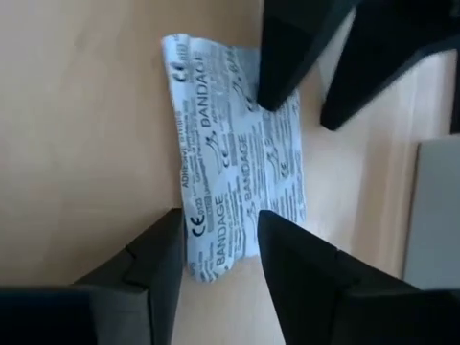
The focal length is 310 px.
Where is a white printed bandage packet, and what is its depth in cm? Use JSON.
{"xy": [240, 139], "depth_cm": 12.4}
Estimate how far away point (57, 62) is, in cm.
7.9
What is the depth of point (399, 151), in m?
0.261
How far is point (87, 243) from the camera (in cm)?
8.6
